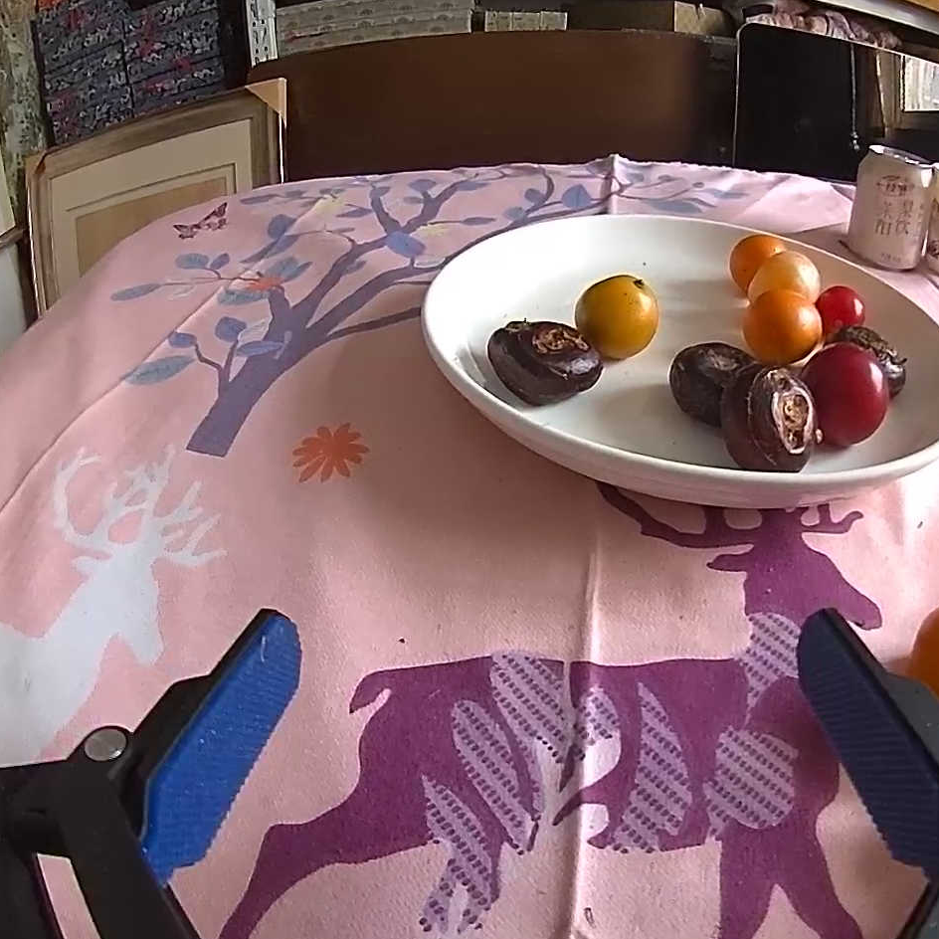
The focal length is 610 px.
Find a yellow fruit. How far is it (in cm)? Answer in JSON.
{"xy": [618, 314], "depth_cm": 25.9}
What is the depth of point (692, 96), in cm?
102.3
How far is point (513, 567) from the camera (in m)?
0.20
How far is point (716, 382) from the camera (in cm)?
22.8
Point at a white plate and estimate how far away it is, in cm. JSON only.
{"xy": [667, 252], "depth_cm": 36.8}
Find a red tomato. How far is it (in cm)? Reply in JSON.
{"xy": [845, 378], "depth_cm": 21.4}
